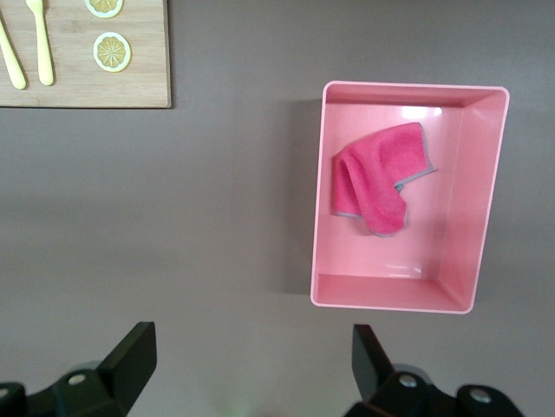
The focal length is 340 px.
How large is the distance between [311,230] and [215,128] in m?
0.24

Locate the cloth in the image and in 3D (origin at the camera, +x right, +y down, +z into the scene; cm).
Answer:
[379,178], at (15.5, -4.9, 52.2)

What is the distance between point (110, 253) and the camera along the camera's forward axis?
2.015 ft

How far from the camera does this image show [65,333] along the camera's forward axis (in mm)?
653

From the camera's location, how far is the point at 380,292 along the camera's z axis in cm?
54.4

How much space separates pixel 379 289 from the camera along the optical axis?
551 millimetres

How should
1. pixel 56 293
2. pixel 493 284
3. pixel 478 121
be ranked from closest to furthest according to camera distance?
1. pixel 478 121
2. pixel 493 284
3. pixel 56 293

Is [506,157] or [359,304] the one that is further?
[506,157]

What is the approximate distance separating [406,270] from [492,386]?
0.948 ft

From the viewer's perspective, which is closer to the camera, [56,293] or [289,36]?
[289,36]

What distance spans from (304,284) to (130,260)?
323 millimetres

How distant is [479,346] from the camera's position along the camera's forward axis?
0.61m

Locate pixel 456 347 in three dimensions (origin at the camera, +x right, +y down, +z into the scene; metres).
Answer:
(0.328, 0.255, 0.616)

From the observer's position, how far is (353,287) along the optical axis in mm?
558

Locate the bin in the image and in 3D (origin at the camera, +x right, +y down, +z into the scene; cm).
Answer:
[485, 190], at (29.2, -2.7, 47.3)

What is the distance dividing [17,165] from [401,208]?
66.7 centimetres

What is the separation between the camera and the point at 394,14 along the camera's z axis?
510mm

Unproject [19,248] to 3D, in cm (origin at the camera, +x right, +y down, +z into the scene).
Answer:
(-48.7, 7.3, 62.2)

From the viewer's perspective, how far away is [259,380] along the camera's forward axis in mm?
652
